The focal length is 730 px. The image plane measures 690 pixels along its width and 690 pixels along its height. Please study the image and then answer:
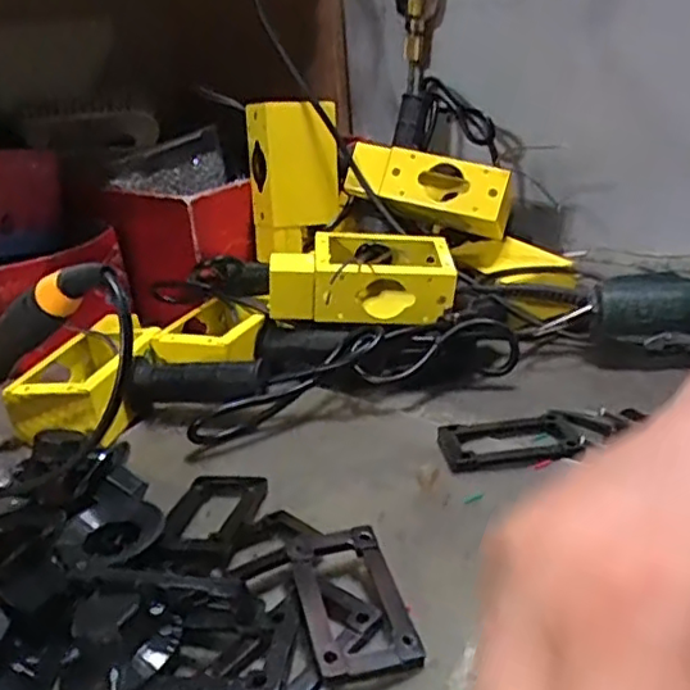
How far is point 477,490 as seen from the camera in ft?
1.24

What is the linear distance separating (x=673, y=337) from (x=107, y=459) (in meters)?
0.36

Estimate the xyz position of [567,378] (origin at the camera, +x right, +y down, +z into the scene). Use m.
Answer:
(0.150, 0.023, 0.494)

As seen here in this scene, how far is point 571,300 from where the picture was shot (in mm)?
513

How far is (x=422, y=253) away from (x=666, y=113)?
1.368ft

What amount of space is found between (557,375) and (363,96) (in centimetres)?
40.3

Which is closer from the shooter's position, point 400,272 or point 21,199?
point 400,272

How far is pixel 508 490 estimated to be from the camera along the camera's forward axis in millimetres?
374

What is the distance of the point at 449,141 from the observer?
27.38 inches

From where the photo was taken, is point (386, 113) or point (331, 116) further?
point (386, 113)

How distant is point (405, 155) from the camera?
579 mm

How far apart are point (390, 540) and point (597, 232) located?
0.45 m

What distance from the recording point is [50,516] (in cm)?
36.0

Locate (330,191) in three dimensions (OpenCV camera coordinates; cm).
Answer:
(-1.2, -12.7, 60.7)

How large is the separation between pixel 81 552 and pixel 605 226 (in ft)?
1.80

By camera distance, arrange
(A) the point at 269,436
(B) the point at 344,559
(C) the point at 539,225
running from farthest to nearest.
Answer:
(C) the point at 539,225 > (A) the point at 269,436 > (B) the point at 344,559

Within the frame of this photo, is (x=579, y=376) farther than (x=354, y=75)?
No

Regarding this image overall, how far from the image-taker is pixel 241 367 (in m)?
0.46

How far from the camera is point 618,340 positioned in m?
0.49

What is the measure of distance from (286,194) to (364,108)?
22.8 centimetres

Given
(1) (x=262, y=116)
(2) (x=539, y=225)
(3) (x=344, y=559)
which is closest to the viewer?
(3) (x=344, y=559)

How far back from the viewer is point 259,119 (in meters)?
0.58

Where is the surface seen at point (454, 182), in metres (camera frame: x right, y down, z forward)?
(0.094, -0.139, 0.626)
